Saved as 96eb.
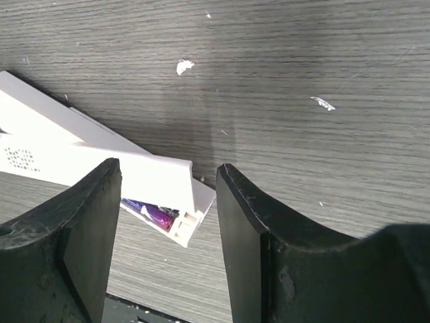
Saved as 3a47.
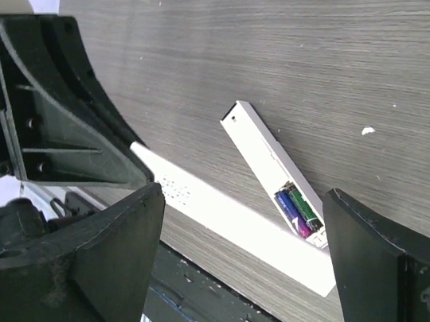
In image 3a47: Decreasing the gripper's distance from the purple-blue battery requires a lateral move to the right.
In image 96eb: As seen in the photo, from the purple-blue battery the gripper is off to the right.
